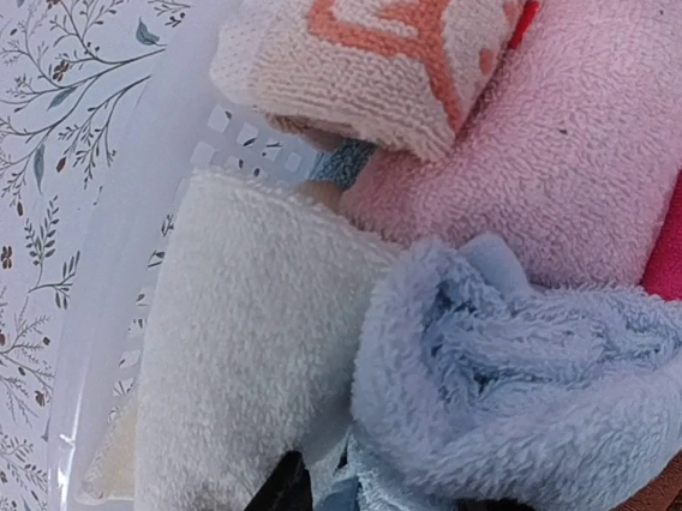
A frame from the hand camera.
the towel at (550, 400) left or right of hand: Right
up-down alignment to the towel at (550, 400), tool frame: Up by 3.7 centimeters
the towel at (550, 400) depth value: 6.4 centimeters
